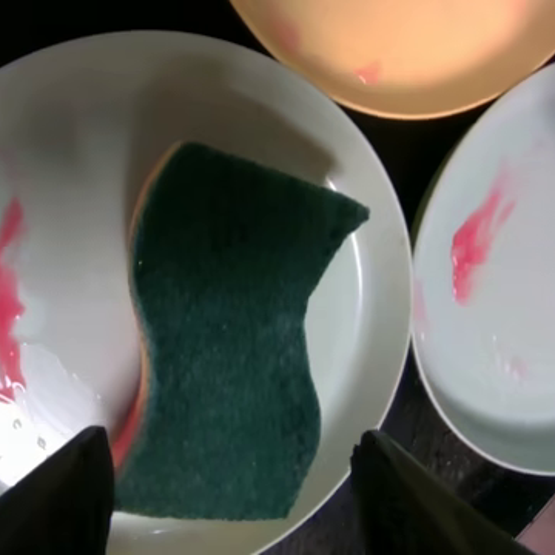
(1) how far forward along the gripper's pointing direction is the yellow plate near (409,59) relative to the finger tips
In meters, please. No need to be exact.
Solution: The forward distance from the fingertips along the approach axis to the yellow plate near (409,59) is 0.14 meters.
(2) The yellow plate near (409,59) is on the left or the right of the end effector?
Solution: Compared with the jaws, the yellow plate near (409,59) is off to the right.
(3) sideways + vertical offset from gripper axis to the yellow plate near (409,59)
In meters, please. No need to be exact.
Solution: To center the yellow plate near (409,59) on the tool axis, the gripper moves 0.07 meters right and 0.06 meters up.
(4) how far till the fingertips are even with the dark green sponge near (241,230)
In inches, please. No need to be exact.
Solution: Depth-wise, along the approach, the dark green sponge near (241,230) lies in front of the fingers by 3 inches.
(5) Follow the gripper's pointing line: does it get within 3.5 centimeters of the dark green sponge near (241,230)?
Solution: yes
